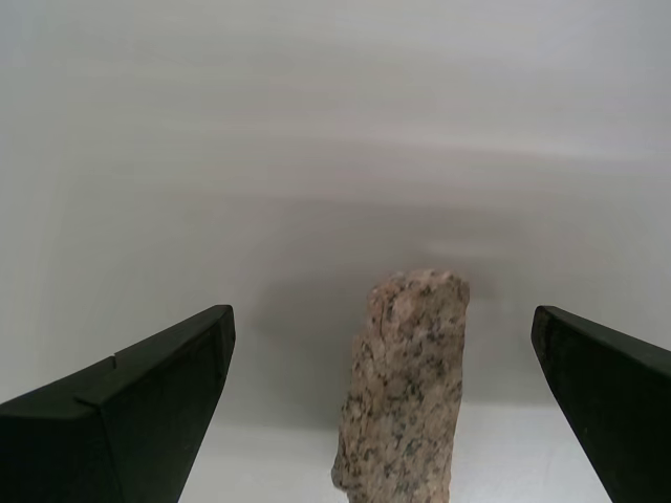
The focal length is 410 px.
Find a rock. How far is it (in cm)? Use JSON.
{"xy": [404, 397], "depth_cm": 8.2}
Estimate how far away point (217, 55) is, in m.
0.130
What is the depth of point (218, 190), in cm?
12.5
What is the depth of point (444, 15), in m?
0.130
